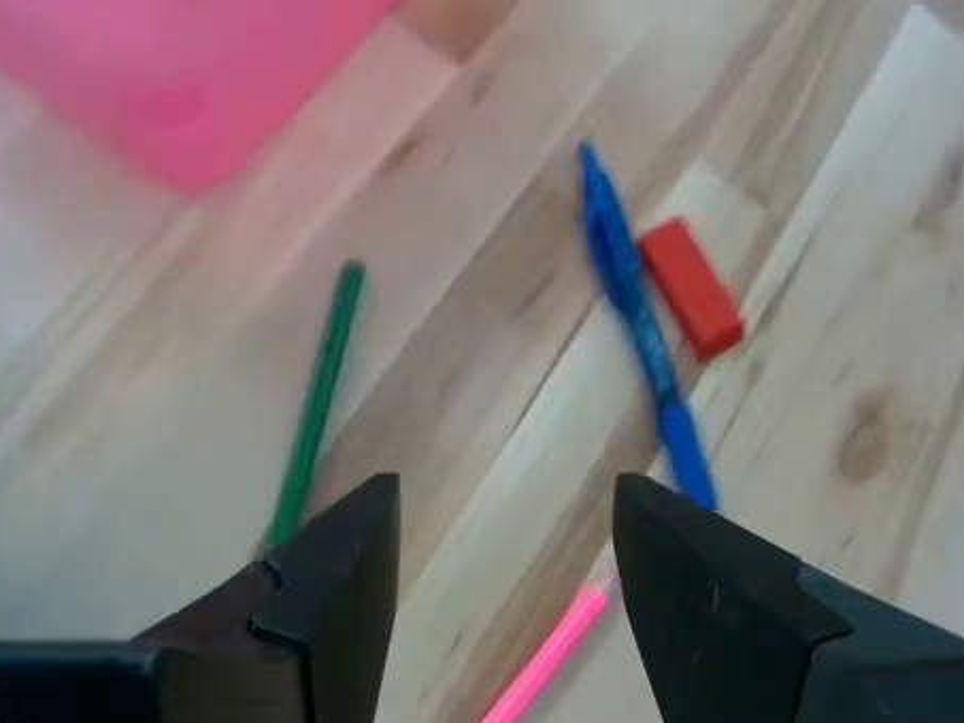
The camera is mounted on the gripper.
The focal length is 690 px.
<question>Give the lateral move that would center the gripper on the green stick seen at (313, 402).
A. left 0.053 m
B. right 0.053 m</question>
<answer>A.</answer>
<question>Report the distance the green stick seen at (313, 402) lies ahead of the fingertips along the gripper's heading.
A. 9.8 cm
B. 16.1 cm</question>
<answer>A.</answer>
